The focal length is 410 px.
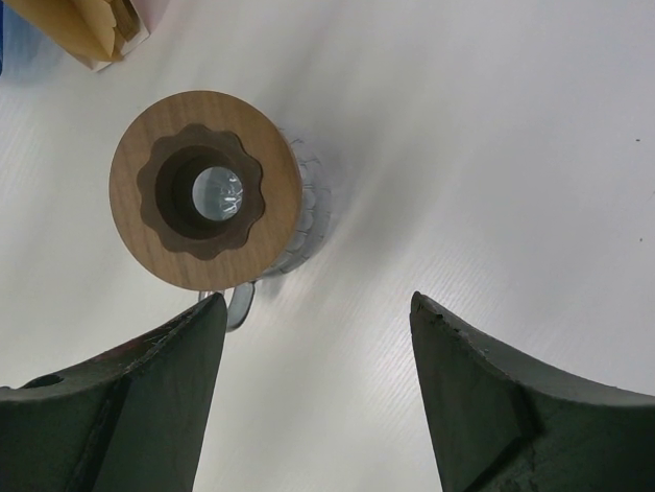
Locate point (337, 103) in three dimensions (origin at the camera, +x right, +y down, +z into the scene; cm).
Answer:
(0.7, -10.2, 29.4)

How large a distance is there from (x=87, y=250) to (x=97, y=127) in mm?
98

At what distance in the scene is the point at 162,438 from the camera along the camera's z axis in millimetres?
88

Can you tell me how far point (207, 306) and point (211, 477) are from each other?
281mm

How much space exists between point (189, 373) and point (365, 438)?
0.821 feet

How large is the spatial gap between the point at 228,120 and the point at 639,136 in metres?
0.27

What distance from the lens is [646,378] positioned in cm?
28.6

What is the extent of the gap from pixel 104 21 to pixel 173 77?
0.178 feet

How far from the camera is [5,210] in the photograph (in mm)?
336

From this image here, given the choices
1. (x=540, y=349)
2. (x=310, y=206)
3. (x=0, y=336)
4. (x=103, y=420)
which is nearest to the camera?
(x=103, y=420)

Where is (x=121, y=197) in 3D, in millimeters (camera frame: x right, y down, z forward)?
(-106, -25, 209)

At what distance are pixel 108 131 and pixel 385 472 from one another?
34.5cm

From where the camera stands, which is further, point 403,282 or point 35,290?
point 35,290

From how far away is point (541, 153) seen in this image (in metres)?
0.28

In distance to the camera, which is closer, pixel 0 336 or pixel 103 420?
pixel 103 420

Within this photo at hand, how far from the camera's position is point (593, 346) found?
0.946ft

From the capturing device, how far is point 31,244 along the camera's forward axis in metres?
0.34

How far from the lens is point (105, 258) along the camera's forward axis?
32.9 centimetres

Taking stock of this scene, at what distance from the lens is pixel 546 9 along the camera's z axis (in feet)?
0.88

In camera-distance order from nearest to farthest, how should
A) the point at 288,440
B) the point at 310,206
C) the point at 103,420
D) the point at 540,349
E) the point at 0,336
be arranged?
the point at 103,420 < the point at 310,206 < the point at 540,349 < the point at 288,440 < the point at 0,336

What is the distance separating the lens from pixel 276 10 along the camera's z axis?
0.29 meters

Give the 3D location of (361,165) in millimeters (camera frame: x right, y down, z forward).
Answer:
(25, -58, 296)

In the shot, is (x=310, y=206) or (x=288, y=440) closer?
(x=310, y=206)
